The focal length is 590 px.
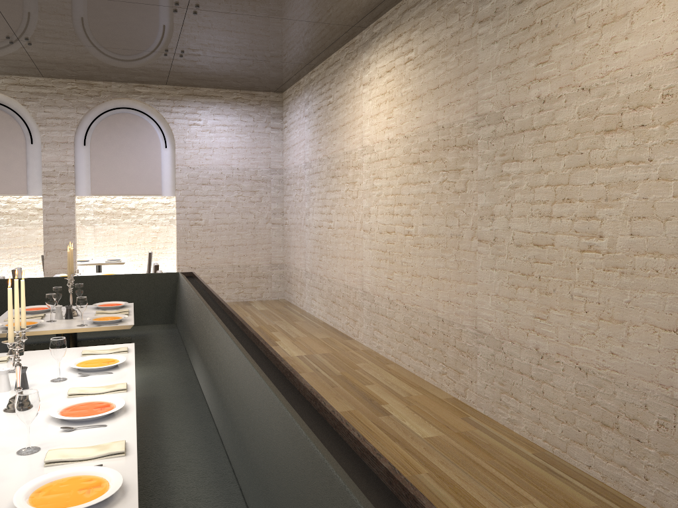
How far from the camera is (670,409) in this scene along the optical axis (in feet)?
10.3

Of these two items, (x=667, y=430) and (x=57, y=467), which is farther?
(x=667, y=430)

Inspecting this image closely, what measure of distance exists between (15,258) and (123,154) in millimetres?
3017

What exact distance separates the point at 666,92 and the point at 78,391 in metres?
3.40

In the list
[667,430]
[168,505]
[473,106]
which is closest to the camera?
[168,505]

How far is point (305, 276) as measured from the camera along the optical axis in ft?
31.8

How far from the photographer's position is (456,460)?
12.9 ft

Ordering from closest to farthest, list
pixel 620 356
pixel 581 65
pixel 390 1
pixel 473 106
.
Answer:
pixel 620 356, pixel 581 65, pixel 473 106, pixel 390 1

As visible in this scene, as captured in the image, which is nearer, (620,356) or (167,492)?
(167,492)

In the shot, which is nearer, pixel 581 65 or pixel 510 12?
pixel 581 65

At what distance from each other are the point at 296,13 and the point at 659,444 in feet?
17.5

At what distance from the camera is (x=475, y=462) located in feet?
12.7

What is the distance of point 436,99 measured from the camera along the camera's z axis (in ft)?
17.9

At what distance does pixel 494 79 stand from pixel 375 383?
3.00 m

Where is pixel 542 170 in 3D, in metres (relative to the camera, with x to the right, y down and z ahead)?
(1.41, -0.41, 4.07)

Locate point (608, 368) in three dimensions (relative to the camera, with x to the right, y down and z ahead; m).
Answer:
(1.63, 0.84, 3.53)

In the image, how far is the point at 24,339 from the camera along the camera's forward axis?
287cm

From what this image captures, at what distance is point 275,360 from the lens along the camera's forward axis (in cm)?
280

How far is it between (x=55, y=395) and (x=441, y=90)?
3998 mm

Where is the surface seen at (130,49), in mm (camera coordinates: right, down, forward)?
(-2819, -2434, 7918)

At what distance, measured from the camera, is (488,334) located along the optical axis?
4717mm

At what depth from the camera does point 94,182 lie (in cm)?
997

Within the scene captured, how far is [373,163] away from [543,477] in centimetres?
408
